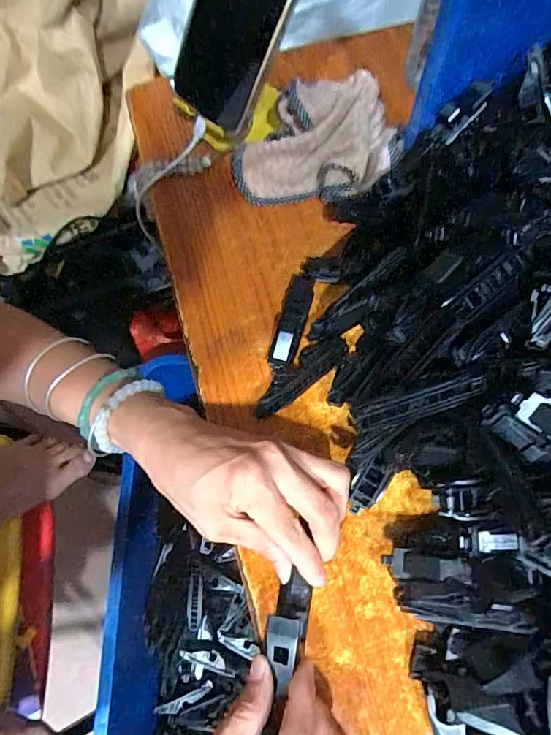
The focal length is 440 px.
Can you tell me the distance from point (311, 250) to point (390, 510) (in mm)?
206

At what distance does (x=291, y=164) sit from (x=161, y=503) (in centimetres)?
49.3

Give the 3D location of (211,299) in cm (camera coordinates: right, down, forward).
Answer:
(-5.0, -5.3, 34.3)

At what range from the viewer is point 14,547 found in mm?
470

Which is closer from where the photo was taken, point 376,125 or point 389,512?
point 389,512

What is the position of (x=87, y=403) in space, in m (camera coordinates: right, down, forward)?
(-0.121, 0.023, 0.281)

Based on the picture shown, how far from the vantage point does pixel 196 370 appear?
0.319 metres

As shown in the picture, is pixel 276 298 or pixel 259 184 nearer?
pixel 276 298

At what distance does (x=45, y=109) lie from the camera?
75.4 centimetres

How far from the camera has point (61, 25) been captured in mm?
656

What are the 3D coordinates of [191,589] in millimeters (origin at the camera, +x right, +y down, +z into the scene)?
(-117, 308, 607)

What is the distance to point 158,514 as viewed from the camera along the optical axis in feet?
2.086

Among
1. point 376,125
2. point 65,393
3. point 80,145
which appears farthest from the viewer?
point 80,145

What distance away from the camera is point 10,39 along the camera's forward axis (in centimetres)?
70.0

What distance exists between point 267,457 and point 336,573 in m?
0.092

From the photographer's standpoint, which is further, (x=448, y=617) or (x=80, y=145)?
(x=80, y=145)

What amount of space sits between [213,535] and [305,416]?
0.102 metres

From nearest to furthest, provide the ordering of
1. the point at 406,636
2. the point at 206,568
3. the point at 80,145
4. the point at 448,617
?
the point at 448,617 < the point at 406,636 < the point at 206,568 < the point at 80,145

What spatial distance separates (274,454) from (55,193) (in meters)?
0.725

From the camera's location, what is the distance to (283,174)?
374mm

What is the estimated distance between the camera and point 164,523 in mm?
634

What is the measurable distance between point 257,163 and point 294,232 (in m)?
0.068

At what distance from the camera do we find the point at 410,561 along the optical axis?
24.1cm
